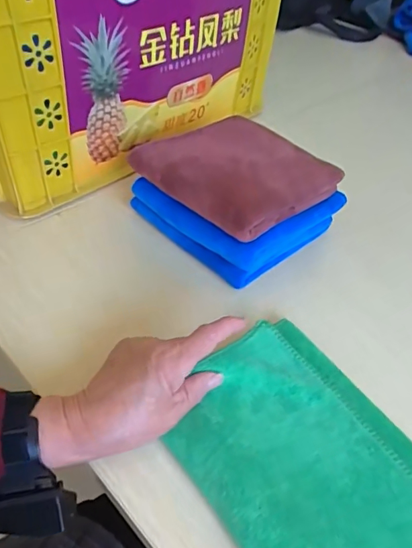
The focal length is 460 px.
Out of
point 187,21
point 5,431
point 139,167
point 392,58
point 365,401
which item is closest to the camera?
point 5,431

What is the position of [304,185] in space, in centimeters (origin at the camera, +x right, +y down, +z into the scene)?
(10.3, -9.2, 47.6)

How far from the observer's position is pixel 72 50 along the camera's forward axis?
47.2 cm

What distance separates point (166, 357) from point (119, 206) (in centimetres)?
31.7

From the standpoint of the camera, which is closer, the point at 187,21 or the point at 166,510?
the point at 166,510

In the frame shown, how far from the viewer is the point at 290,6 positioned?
1.229 metres

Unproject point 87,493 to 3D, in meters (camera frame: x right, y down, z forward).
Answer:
(-0.163, 0.304, 0.621)

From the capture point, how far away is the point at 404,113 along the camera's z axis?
110.7cm

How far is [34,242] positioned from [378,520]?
1.457 ft

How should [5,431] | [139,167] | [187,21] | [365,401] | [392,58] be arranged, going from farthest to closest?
[392,58]
[187,21]
[139,167]
[365,401]
[5,431]

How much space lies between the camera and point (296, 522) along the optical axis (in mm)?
292

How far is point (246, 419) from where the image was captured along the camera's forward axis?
1.159ft

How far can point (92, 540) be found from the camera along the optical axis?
1.736ft

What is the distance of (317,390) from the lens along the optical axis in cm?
37.9

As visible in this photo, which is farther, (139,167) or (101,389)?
(139,167)

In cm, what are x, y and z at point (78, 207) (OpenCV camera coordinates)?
(-15.5, -8.0, 56.2)

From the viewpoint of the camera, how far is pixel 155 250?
58.0 centimetres

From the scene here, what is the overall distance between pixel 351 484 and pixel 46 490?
21.6cm

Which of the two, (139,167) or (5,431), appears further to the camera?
(139,167)

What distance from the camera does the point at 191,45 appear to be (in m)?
0.583

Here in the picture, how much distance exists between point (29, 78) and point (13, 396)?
31.4 cm

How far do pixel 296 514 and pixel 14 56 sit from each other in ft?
1.496

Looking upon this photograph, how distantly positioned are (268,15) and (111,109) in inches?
10.86
